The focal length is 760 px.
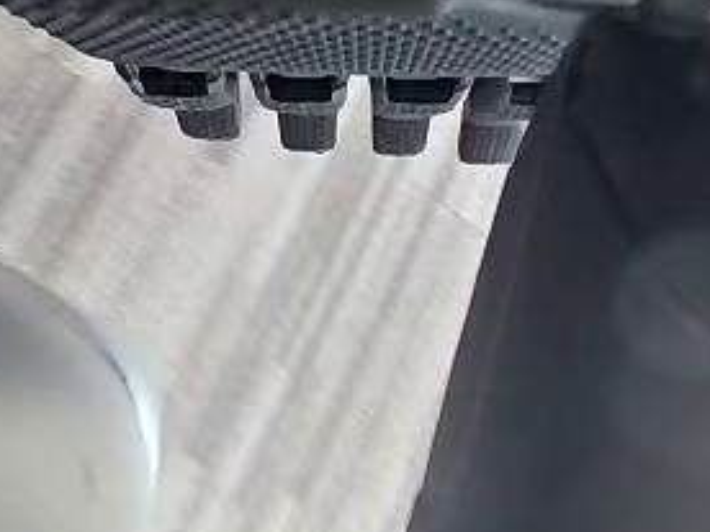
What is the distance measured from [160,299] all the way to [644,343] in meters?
0.604

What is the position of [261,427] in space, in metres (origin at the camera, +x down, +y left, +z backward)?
(0.141, 0.082, -0.673)

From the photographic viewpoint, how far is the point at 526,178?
0.194 ft

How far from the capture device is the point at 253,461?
67.3 centimetres

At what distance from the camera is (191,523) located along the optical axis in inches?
25.59

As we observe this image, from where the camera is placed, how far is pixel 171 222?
0.626 m

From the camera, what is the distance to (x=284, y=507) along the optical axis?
68.9cm

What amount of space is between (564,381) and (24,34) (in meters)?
0.602

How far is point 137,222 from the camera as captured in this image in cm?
61.4

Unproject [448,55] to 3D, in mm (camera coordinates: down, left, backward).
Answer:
(-23, -10, -83)

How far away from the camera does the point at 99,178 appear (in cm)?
59.8

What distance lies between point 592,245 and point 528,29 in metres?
0.024

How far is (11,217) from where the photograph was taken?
1.876ft

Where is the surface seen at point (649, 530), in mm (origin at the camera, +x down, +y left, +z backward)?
(17, -19, -50)

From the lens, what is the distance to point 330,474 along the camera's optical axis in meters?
0.707
